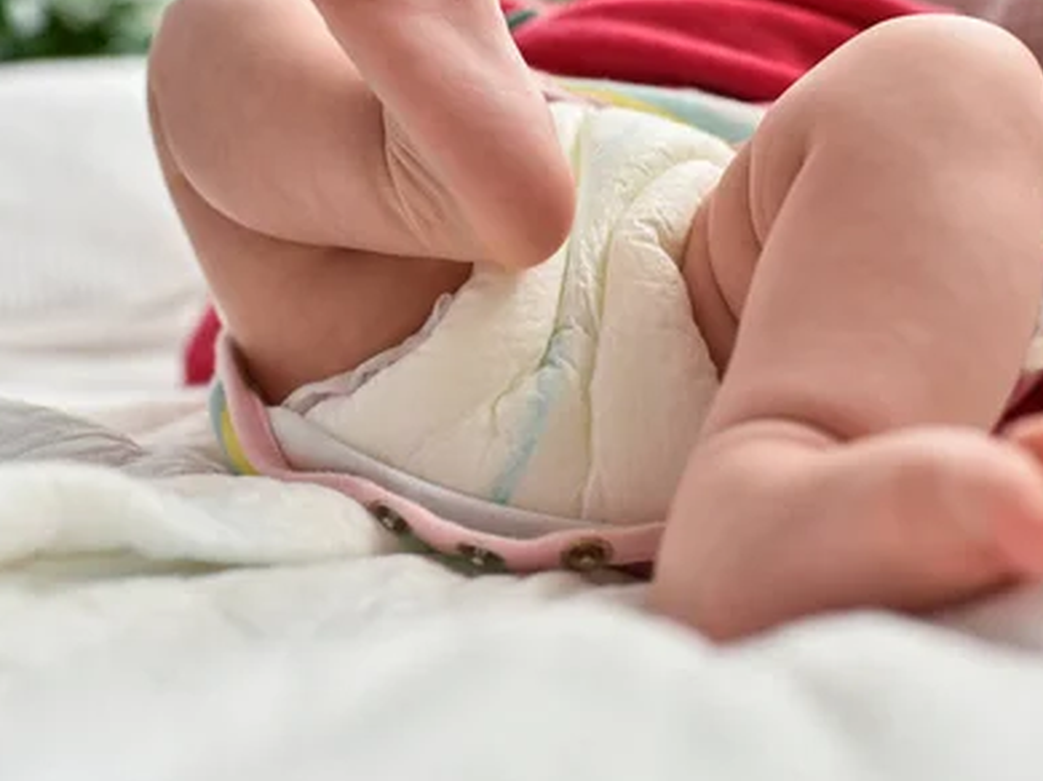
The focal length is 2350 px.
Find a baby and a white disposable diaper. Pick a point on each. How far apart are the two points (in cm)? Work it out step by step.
Baby: pixel (760, 244), depth ≈ 51.2 cm
White disposable diaper: pixel (552, 349), depth ≈ 53.3 cm
Offset in the image plane ≈ 5.1 cm
Depth offset = 53.3 - 51.2 = 2.1 cm
Distance = sqrt(offset in the image plane^2 + depth offset^2) = sqrt(5.1^2 + 2.1^2) = 5.5 cm
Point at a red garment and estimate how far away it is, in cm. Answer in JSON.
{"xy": [763, 60], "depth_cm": 65.8}
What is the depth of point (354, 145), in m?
0.515
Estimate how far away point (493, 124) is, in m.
0.496
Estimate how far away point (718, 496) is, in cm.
43.2
